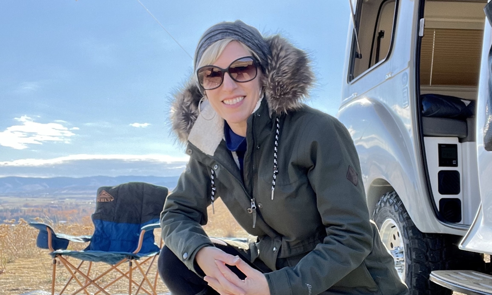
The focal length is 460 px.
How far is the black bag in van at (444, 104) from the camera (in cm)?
262.9
